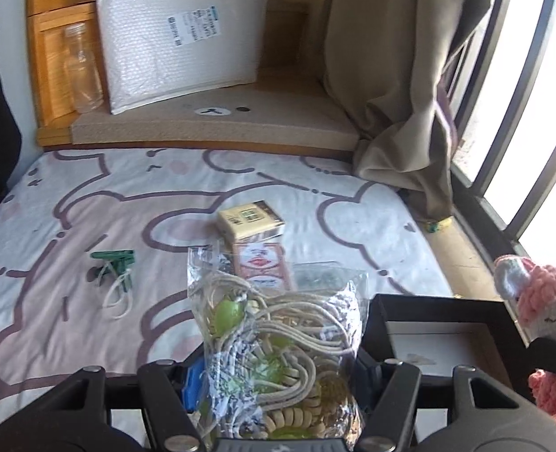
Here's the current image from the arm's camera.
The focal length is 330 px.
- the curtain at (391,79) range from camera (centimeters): 59.5
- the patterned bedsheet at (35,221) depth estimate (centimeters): 39.7
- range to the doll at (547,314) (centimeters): 13.8
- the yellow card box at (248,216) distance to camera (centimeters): 42.5
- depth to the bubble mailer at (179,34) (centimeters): 58.8
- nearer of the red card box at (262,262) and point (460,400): point (460,400)
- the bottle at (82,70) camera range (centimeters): 51.2
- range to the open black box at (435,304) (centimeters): 32.3
